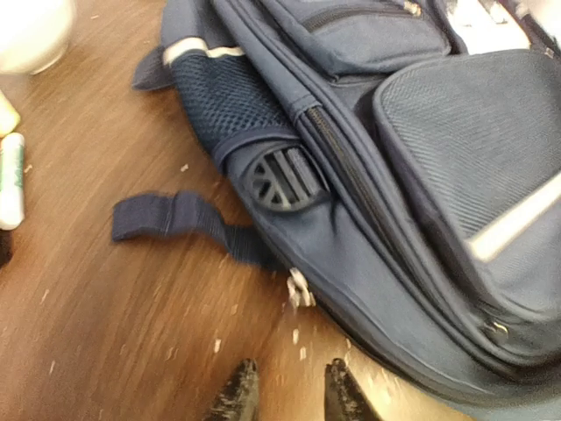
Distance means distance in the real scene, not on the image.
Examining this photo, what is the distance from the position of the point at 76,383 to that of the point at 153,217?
4.62 inches

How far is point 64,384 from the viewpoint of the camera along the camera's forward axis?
0.419ft

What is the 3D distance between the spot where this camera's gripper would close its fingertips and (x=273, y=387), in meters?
0.06

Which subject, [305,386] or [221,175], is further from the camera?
[221,175]

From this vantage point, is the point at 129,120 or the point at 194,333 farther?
the point at 129,120

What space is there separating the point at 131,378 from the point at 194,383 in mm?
91

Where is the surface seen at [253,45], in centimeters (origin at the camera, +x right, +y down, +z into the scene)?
(-1.9, -9.5, 14.1)

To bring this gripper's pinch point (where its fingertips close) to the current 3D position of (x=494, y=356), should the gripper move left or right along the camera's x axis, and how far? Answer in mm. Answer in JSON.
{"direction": "right", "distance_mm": 90}

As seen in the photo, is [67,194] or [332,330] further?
[67,194]

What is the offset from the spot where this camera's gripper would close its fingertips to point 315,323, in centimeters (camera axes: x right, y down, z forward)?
(1.3, 0.2, 5.7)

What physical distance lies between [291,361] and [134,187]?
14.4cm

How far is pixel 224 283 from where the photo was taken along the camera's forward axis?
15.6cm

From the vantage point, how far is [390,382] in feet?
0.24

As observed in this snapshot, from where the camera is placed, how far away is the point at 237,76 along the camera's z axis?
143 millimetres

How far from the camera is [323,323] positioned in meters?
0.15

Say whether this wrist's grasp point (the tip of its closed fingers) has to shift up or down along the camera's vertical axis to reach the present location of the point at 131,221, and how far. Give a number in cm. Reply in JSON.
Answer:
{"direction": "up", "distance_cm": 5.2}

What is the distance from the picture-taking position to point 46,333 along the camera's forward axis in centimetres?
13.8

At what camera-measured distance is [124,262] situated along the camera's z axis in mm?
157

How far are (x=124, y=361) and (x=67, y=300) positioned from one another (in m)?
0.06

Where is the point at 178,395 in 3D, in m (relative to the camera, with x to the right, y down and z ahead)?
(-0.030, 0.048, 0.067)

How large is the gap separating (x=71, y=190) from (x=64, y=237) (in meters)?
0.04

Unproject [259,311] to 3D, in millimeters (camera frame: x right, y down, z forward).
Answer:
(-15, 49, 151)

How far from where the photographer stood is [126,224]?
16.0cm

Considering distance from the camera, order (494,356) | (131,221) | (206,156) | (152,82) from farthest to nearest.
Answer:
(152,82)
(206,156)
(131,221)
(494,356)

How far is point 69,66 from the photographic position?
222mm

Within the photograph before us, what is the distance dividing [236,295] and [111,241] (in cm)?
8.7

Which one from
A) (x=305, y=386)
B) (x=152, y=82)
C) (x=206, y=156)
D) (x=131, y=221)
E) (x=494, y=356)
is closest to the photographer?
(x=494, y=356)
